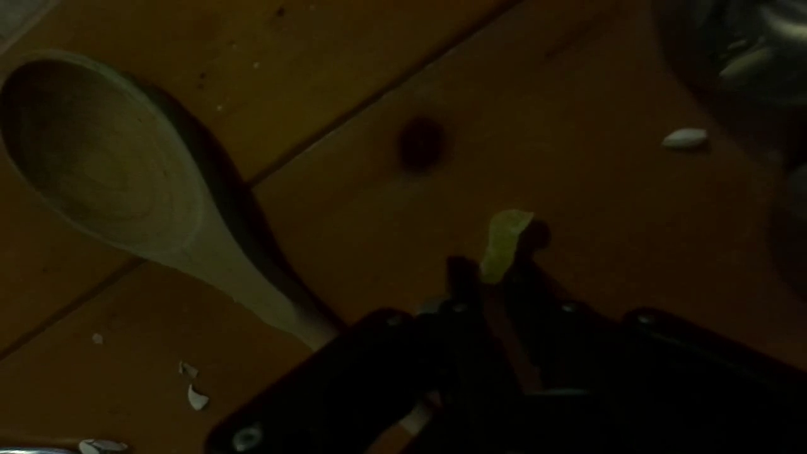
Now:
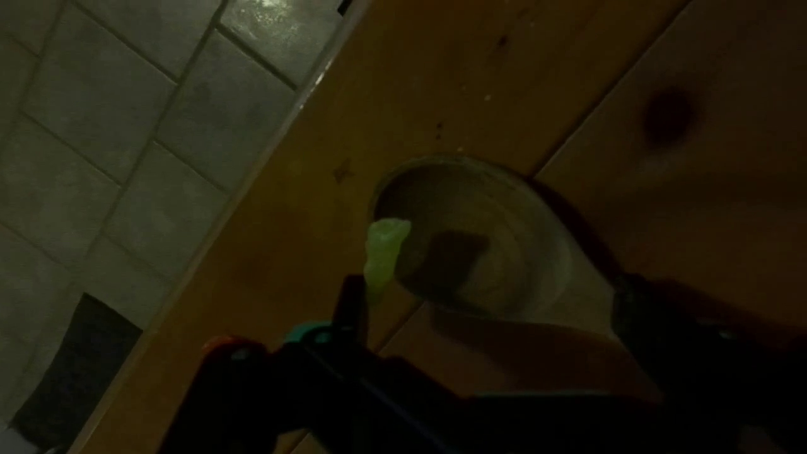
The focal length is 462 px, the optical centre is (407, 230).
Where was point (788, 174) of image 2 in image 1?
[511, 234]
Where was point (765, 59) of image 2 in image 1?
[513, 121]
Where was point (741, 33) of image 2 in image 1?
[498, 88]
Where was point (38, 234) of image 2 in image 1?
out of view
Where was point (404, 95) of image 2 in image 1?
[171, 31]
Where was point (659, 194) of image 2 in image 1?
[399, 217]
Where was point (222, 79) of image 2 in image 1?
out of view
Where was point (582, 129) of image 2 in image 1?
[341, 130]
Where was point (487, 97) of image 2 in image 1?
[255, 64]
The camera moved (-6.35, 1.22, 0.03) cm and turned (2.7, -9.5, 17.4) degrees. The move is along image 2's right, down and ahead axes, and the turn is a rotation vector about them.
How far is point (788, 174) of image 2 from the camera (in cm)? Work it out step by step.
In image 1: (511, 234)
Lens distortion: small
Corrected for the turn = (511, 234) rotated by (-2.7, 9.5, -17.4) degrees = (594, 211)
Disparity in x = 594 - 788 = -194 px
Pixels from centre = 594 - 407 = 187 px
Depth = (focal length * move right - pixels from centre * move ahead) / disparity = (462 * (-6.35) - 187 * 0.03) / (-194) = (-2933.7 - 5.61) / (-194) = -2939.31 / (-194) = 15.2 cm
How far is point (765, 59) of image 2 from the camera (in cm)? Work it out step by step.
In image 1: (513, 121)
Lens distortion: small
Corrected for the turn = (513, 121) rotated by (-2.7, 9.5, -17.4) degrees = (558, 100)
Disparity in x = 558 - 765 = -207 px
Pixels from centre = 558 - 407 = 151 px
Depth = (focal length * move right - pixels from centre * move ahead) / disparity = (462 * (-6.35) - 151 * 0.03) / (-207) = (-2933.7 - 4.53) / (-207) = -2938.23 / (-207) = 14.2 cm
